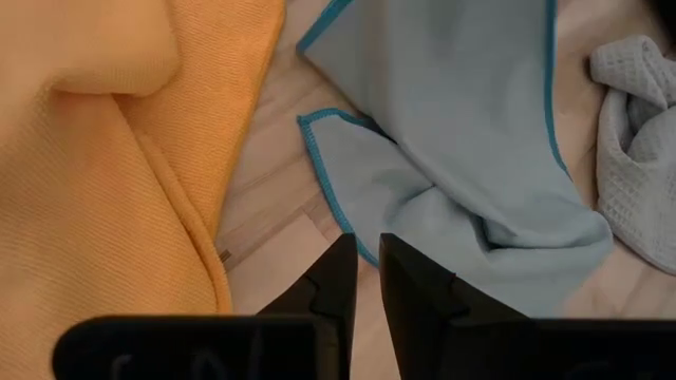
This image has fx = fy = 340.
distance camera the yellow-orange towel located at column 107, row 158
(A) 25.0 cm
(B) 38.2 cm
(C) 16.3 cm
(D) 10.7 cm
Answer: (C)
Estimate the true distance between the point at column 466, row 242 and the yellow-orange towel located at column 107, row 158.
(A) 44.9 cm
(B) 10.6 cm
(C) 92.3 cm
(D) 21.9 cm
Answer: (D)
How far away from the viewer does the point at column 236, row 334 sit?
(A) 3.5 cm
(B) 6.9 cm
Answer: (A)
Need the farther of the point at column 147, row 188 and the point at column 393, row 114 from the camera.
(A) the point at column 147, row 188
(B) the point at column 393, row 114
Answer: (B)
